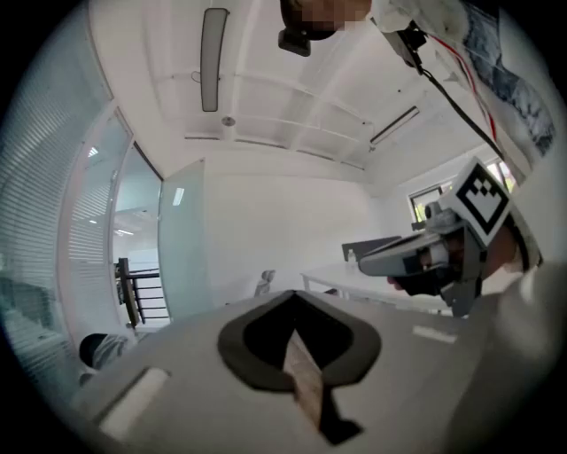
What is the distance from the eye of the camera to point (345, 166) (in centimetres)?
336.7

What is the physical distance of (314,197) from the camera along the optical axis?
2.586 metres

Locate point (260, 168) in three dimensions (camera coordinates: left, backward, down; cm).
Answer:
(50.7, -239.7, -107.7)

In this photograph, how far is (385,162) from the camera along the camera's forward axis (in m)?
2.940

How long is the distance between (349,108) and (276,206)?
7.120 feet

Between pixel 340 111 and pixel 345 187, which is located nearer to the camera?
pixel 340 111

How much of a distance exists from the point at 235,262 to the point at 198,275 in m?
0.716

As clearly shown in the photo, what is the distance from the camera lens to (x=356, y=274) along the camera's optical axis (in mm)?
1014

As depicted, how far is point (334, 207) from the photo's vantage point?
2702mm

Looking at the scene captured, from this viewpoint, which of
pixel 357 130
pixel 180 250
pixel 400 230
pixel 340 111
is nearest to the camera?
pixel 180 250

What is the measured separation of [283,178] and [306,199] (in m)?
0.587

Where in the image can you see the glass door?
[182, 252]

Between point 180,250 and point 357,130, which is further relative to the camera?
point 357,130

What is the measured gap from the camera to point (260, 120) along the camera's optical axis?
2.132 meters

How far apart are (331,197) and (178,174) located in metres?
2.721

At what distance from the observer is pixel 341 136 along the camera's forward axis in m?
2.616

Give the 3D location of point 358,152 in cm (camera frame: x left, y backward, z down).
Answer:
(-190.2, -309.4, -195.8)

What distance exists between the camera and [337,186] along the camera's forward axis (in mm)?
2898
